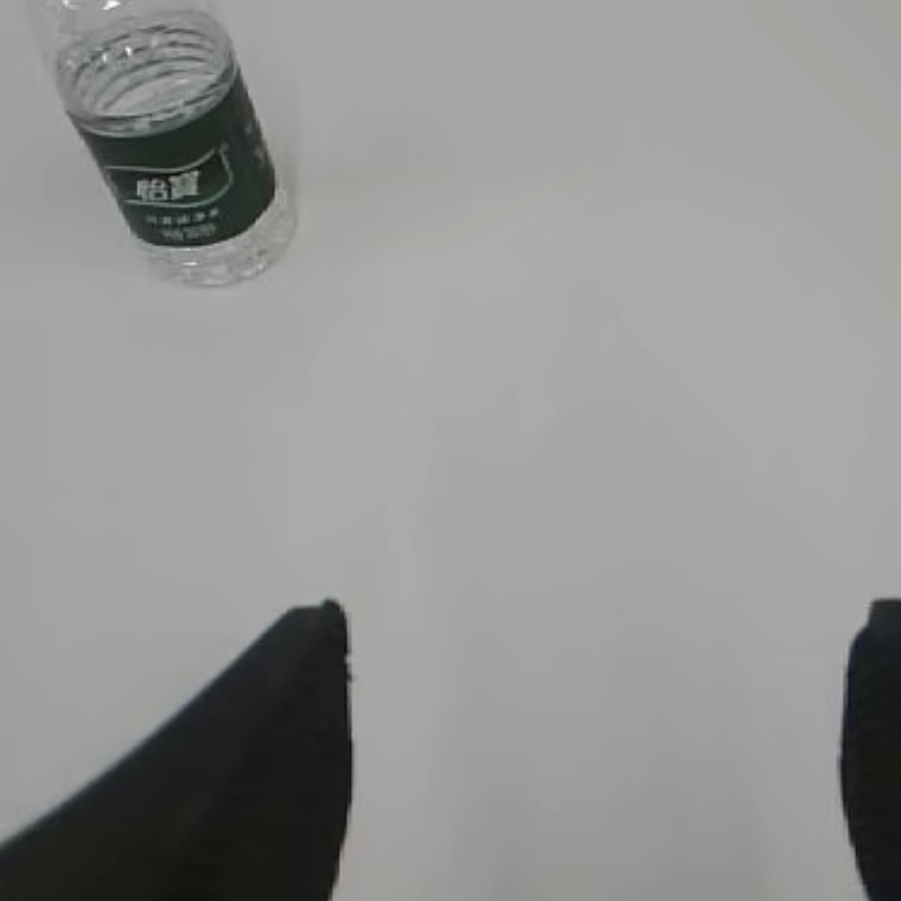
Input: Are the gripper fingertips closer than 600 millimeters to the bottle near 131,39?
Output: Yes
